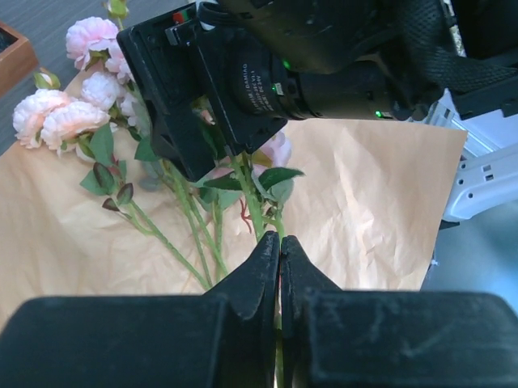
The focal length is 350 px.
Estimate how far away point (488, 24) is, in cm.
13.2
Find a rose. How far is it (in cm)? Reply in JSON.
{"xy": [47, 100], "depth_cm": 39.1}
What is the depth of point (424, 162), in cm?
39.8
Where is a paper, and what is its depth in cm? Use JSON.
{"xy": [35, 242], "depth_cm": 36.6}
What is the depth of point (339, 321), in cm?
3.3
